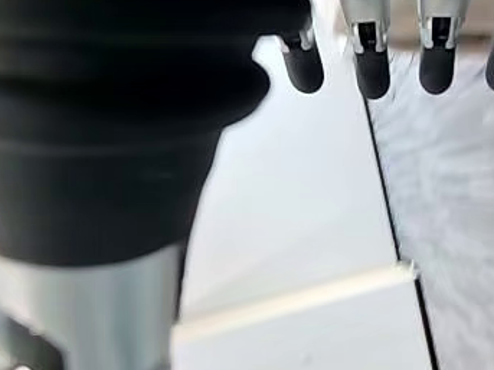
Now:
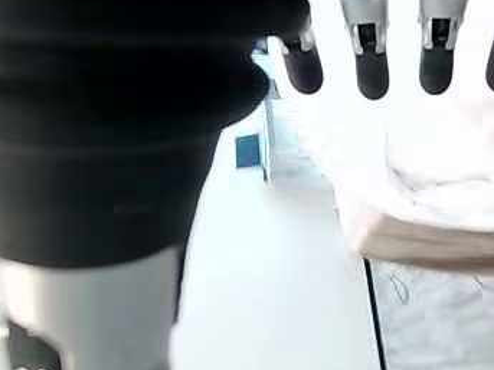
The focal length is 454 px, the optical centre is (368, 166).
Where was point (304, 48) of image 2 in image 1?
on the gripper
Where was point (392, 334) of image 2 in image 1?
[383, 129]
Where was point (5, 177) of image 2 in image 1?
on the gripper
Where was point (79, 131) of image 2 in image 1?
on the gripper
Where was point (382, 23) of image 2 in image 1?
on the gripper
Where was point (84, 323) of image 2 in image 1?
on the gripper
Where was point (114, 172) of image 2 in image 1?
on the gripper
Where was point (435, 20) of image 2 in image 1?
on the gripper
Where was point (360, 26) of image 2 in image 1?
on the gripper
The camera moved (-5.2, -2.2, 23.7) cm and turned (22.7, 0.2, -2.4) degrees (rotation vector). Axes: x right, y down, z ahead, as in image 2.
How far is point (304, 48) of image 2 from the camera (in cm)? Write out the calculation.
In image 1: it moves with the camera, so can't triangulate
Depth by eye: about 15.1 cm
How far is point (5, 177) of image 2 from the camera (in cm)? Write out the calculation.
In image 1: it moves with the camera, so can't triangulate
Depth by eye: about 6.3 cm
